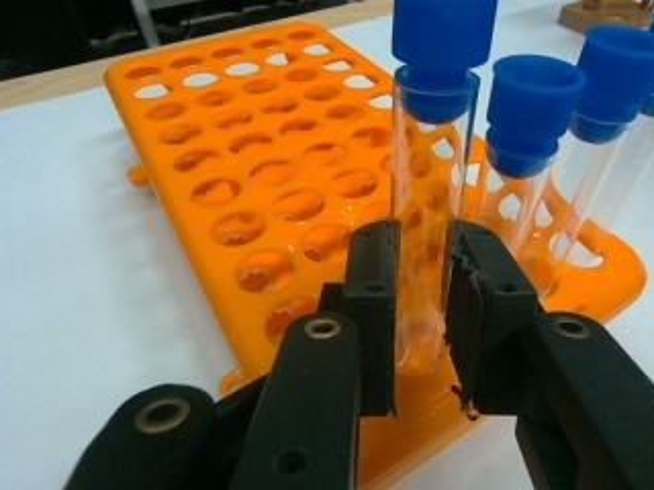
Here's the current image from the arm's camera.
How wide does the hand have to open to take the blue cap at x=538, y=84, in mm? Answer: 15 mm
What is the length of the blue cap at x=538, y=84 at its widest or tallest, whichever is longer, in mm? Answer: 23 mm
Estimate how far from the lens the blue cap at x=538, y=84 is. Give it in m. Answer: 0.079 m
